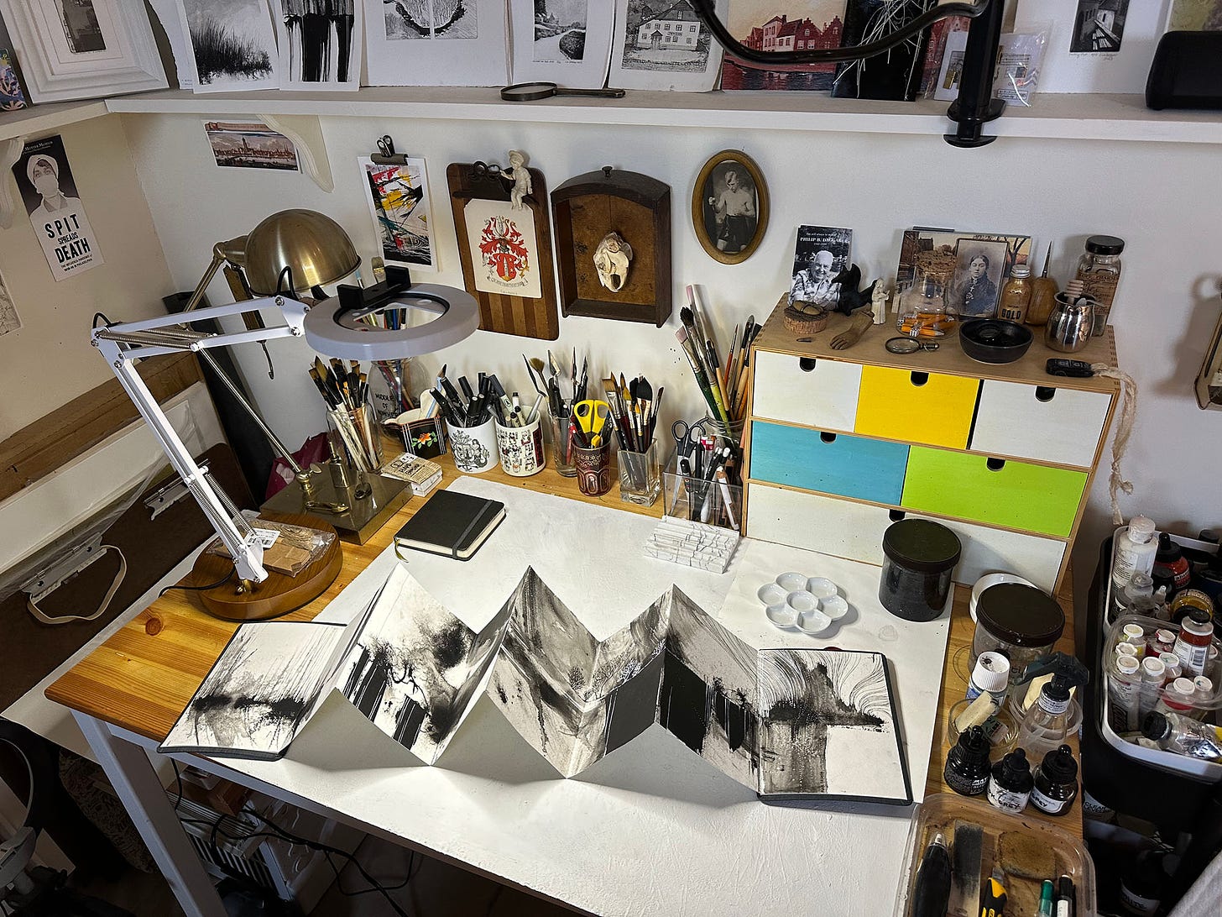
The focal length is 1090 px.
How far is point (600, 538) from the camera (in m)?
1.410
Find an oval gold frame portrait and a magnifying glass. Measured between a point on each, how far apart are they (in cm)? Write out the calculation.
Oval gold frame portrait: pixel (705, 208), depth ≈ 133.3 cm
Magnifying glass: pixel (552, 91), depth ≈ 129.2 cm
Offset across the image ≈ 22.6 cm
Depth offset = 133.3 - 129.2 = 4.1 cm
Straight-line distance = sqrt(offset across the image^2 + depth offset^2) = sqrt(22.6^2 + 4.1^2) = 23.0 cm
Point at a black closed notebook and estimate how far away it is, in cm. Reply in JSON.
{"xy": [451, 525], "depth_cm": 142.8}
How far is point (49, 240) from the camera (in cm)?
154.0
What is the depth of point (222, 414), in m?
1.810
